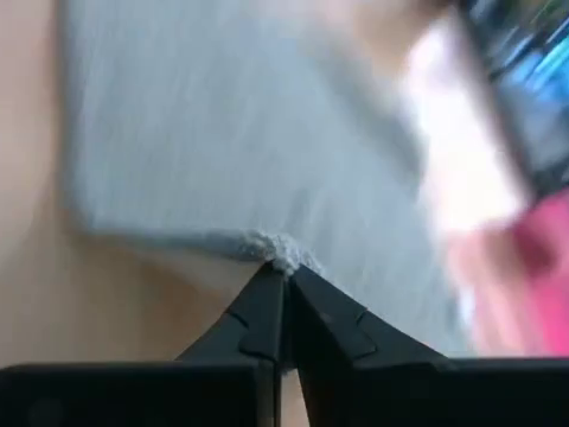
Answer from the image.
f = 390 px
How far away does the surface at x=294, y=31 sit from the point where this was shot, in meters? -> Roughly 0.32m.
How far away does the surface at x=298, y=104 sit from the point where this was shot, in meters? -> Roughly 0.28m.
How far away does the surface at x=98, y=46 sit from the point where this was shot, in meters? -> Roughly 0.18m.
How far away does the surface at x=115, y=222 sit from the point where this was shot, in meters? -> Roughly 0.15m.
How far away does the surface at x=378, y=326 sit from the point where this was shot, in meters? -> Roughly 0.07m.
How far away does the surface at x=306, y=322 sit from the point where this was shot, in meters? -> Roughly 0.08m.
